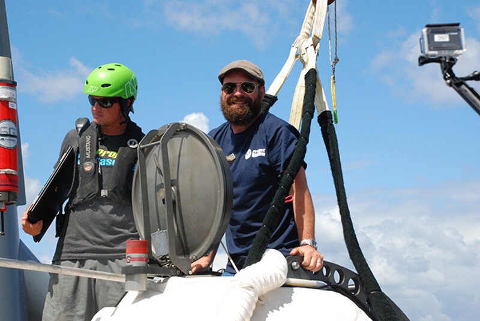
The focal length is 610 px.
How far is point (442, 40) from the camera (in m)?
2.109
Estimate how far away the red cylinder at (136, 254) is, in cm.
318.8
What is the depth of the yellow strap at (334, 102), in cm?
435.5
